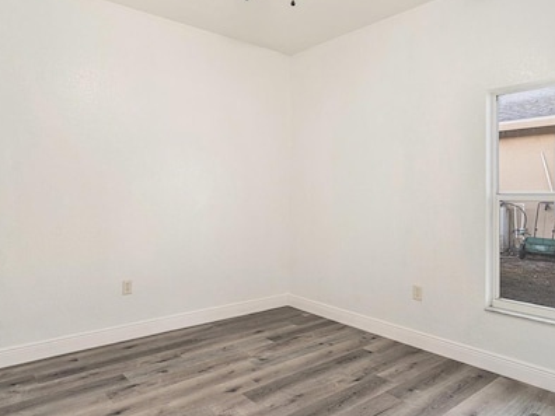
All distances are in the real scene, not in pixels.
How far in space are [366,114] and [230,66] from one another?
141cm

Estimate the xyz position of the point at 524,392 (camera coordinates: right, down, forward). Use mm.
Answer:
(1527, 1138, 2652)

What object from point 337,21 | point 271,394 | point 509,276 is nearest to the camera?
point 271,394

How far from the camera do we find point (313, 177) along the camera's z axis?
4253 mm

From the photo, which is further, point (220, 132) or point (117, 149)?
point (220, 132)

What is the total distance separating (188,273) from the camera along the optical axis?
12.2 feet

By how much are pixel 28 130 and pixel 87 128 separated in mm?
411

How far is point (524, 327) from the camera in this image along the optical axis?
111 inches

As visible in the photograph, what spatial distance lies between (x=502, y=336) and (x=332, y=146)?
6.96 feet

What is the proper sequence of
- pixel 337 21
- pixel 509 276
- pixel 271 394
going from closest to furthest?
pixel 271 394 < pixel 509 276 < pixel 337 21

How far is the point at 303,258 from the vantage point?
4.39 metres

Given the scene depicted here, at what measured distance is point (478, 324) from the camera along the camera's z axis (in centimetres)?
304

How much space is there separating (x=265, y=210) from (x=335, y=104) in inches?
51.3

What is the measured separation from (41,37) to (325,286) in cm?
327

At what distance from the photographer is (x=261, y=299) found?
428 centimetres

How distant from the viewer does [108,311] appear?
10.7ft

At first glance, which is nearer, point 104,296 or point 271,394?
point 271,394

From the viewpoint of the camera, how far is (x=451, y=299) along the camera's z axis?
3184 millimetres

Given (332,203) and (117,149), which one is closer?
(117,149)

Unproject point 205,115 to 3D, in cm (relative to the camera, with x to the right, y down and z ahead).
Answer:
(-69, -89, 380)

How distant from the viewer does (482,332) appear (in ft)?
9.89

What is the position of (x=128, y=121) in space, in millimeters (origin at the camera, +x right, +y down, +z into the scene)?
(-1250, -731, 3306)

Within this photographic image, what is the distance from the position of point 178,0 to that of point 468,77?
2.30 metres
